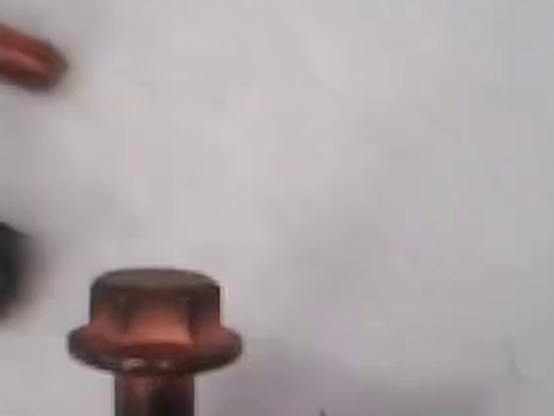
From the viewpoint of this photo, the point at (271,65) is 155 mm away.
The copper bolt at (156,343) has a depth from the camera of 101 mm.
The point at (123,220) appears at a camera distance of 149 mm.
